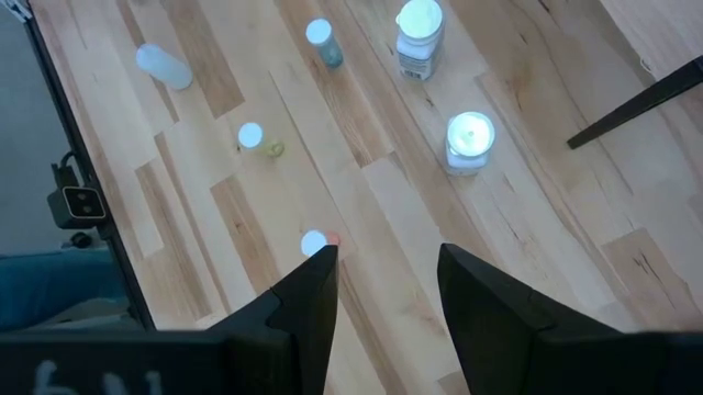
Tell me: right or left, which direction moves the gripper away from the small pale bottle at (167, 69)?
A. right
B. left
A. right
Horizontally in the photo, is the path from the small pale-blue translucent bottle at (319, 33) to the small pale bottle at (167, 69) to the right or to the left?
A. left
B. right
A. left
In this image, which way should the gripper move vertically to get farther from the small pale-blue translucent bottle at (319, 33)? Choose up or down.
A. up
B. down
B. down
